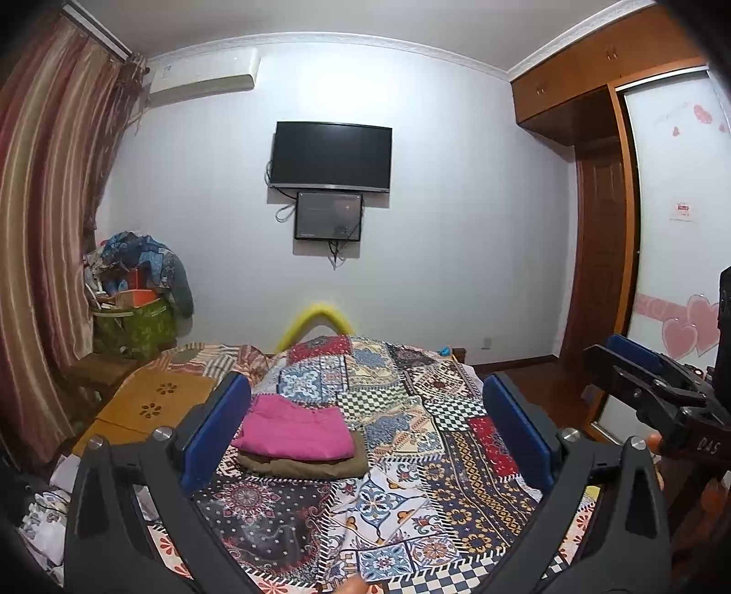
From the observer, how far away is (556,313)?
7.038ft

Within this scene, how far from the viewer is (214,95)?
4.441ft

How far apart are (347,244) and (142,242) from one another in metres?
1.302

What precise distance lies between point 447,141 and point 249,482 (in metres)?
2.052

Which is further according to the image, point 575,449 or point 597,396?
point 597,396

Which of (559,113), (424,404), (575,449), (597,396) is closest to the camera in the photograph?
(575,449)

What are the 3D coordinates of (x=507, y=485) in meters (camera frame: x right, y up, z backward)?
(0.275, -0.372, -0.401)

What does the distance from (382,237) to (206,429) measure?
5.657 ft

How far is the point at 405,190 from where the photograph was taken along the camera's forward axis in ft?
5.604

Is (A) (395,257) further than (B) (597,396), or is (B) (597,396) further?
(A) (395,257)

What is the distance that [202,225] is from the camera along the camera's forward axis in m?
1.529

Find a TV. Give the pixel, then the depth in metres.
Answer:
(331, 156), 1.521 metres

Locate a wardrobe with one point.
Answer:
(662, 229)

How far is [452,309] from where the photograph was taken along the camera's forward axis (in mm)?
1935

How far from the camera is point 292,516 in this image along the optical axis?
1.074ft

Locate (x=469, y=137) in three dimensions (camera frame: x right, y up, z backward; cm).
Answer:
(74.7, 113.2, -170.0)

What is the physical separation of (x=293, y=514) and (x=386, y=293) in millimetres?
1558

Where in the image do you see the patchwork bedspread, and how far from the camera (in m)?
(434,434), 0.546 m

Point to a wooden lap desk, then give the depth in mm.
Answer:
(150, 407), 601 mm

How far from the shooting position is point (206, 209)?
151.5 centimetres

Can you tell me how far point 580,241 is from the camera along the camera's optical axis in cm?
190.9
